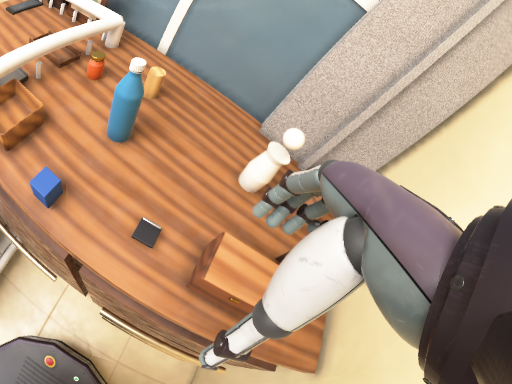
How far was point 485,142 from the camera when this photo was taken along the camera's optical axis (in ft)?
1.482

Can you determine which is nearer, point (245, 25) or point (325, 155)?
point (245, 25)

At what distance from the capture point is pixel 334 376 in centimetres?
46.7

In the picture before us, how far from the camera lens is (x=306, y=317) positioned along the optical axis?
86 millimetres

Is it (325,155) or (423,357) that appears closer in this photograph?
(423,357)

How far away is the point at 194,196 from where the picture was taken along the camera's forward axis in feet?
1.922

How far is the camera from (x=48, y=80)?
18.23 inches

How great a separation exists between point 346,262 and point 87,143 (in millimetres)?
605

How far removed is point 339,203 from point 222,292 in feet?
1.245

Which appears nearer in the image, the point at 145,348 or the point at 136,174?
the point at 136,174

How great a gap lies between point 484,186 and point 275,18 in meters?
0.803

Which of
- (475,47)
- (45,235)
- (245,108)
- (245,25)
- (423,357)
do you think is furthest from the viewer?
(245,108)

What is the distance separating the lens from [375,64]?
0.604 meters

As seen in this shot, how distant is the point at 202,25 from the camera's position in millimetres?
740

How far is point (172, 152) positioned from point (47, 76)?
0.478 m

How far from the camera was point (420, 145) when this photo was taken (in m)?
0.716

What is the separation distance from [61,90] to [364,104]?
0.926m

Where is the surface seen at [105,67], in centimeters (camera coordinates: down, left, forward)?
(-40.7, 49.2, 61.2)

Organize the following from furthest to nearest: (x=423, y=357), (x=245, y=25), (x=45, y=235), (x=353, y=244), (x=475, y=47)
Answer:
(x=245, y=25), (x=475, y=47), (x=45, y=235), (x=353, y=244), (x=423, y=357)

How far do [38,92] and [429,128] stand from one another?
4.000 feet

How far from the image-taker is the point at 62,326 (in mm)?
762

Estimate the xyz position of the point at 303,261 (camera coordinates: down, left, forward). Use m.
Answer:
(0.025, -0.017, 0.084)

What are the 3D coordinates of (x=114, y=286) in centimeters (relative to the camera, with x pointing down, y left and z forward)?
(18.6, 27.9, 39.6)
